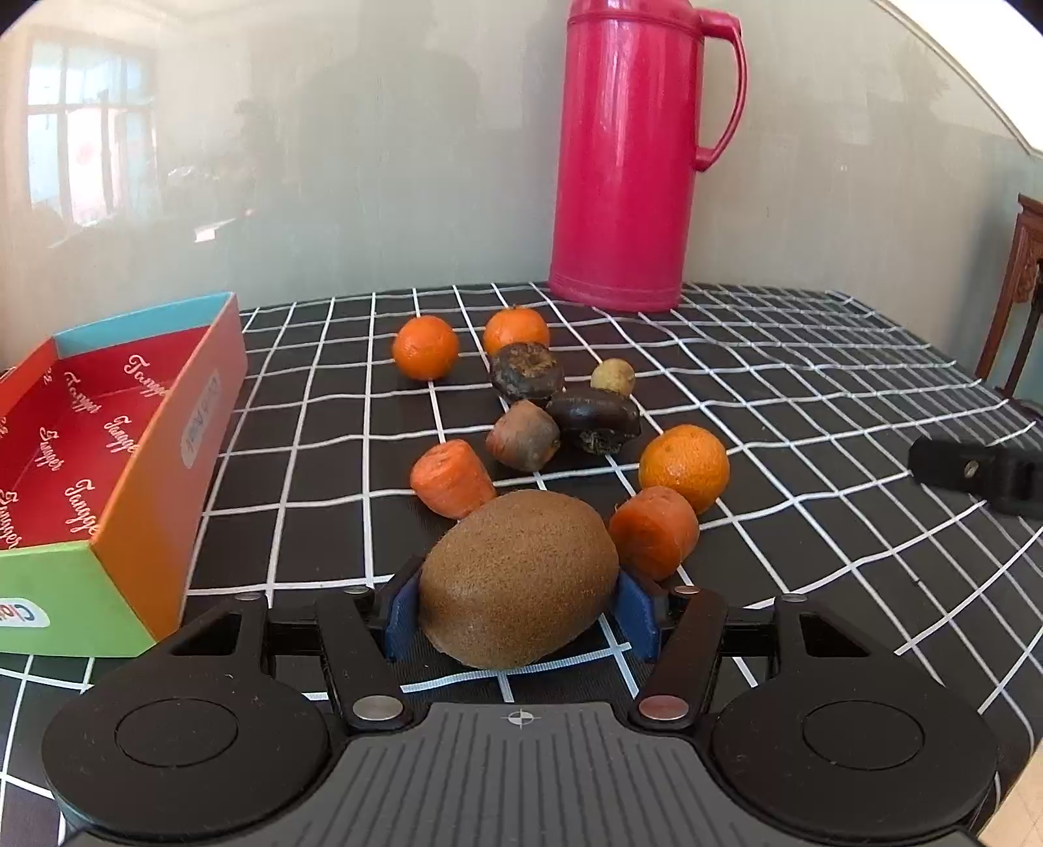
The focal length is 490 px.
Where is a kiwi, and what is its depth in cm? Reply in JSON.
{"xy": [527, 571], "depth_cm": 12.0}
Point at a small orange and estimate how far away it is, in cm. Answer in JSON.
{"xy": [425, 348], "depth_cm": 27.4}
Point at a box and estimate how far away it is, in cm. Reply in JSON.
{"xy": [114, 416], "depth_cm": 24.1}
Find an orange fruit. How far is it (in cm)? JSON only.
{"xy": [686, 460], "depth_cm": 18.5}
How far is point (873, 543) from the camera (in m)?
0.186
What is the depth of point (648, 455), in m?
0.195
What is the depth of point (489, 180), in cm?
43.7
